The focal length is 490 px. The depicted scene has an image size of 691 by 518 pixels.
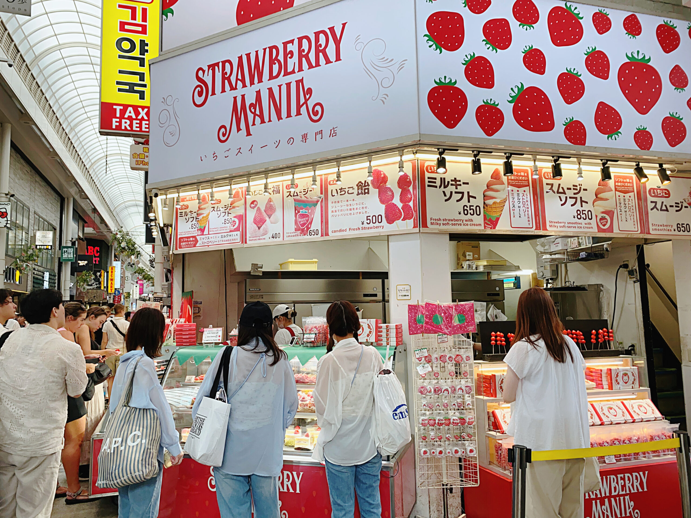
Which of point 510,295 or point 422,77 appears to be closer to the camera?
point 422,77

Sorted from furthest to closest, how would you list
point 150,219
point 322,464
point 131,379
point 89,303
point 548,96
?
point 89,303, point 150,219, point 548,96, point 322,464, point 131,379

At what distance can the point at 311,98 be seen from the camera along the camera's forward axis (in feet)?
16.0

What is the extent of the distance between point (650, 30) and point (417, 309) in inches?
157

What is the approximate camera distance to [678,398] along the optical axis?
674cm

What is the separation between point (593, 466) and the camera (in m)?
3.32

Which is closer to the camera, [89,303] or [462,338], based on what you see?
[462,338]

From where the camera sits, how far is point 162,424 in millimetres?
3234

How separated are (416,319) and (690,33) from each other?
449cm

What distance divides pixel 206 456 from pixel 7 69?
1178cm

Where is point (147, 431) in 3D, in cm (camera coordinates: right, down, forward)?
(-129, 113, 317)

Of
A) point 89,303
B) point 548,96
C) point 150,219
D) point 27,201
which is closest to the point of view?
point 548,96

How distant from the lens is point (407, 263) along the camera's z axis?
4.71 m

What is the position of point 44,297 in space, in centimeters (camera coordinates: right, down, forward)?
(-213, 27, 344)

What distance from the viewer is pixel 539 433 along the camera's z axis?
10.3ft

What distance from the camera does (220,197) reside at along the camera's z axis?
18.7 feet

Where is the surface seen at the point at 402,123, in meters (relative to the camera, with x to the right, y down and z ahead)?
(0.51, -1.22, 4.35)

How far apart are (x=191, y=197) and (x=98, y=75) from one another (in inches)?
621

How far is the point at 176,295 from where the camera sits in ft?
24.9

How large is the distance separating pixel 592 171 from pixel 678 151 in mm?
807

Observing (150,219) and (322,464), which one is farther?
(150,219)

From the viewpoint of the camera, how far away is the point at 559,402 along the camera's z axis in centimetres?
314

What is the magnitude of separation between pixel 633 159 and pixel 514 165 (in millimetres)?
1171
